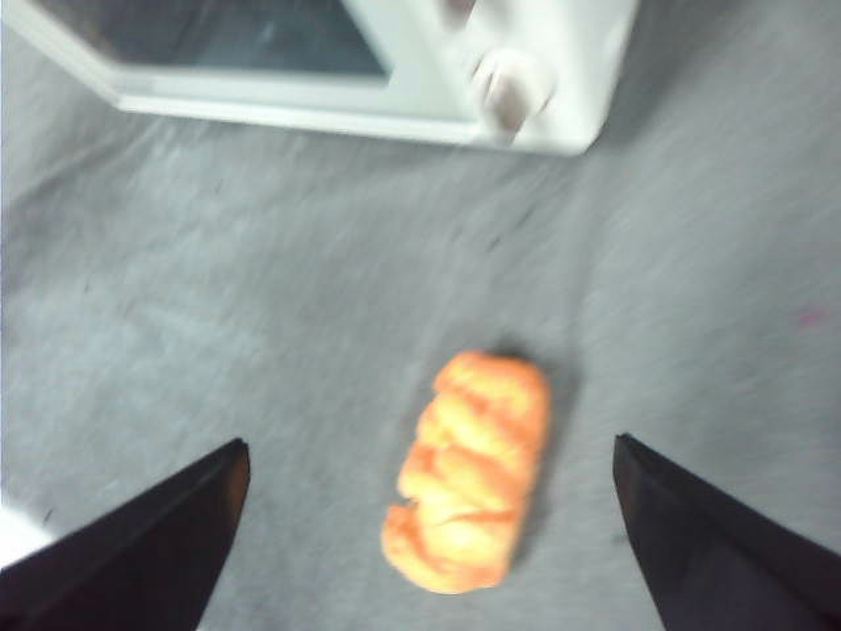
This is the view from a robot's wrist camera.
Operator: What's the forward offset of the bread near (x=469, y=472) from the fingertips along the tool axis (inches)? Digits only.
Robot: 4.1
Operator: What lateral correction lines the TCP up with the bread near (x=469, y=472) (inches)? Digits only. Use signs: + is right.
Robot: 0.6
